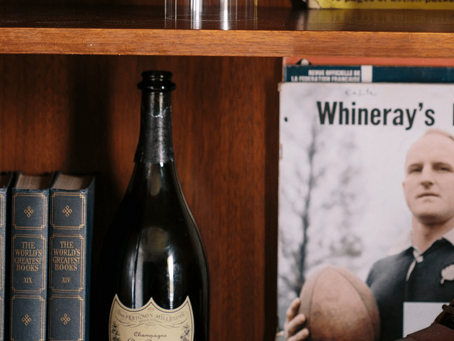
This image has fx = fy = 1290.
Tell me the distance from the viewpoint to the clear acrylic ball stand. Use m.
1.070
